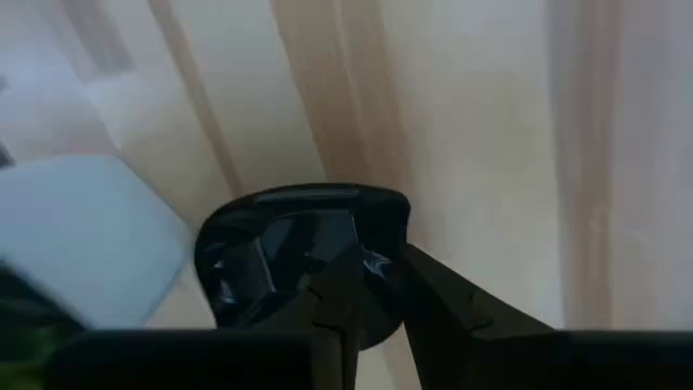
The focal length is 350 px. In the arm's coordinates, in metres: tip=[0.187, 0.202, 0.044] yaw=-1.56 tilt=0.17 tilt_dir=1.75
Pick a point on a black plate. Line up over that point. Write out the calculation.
Black plate: at (298, 255)
Spot straight below the gripper: (386, 226)
Error right in the image: about -0.033 m
Error up in the image: about -0.011 m
Image right, in the arm's axes = (cos(yaw), sin(yaw)) = (cos(-1.56), sin(-1.56)) = (0.011, -1.000)
Image up, in the arm's axes = (-sin(yaw), cos(yaw)) = (1.000, 0.011)
Move = error right * image right + error up * image up = -0.033 * (0.011, -1.000) + (-0.011) * (1.000, 0.011) = (-0.011, 0.033) m
Target = tip + move = (0.187, 0.202) + (-0.011, 0.033) = (0.176, 0.235) m
Distance to move = sqrt((-0.011)^2 + 0.033^2) = 0.035 m
Lined up already (within 0.02 m)? 0.035 >= 0.02, so no
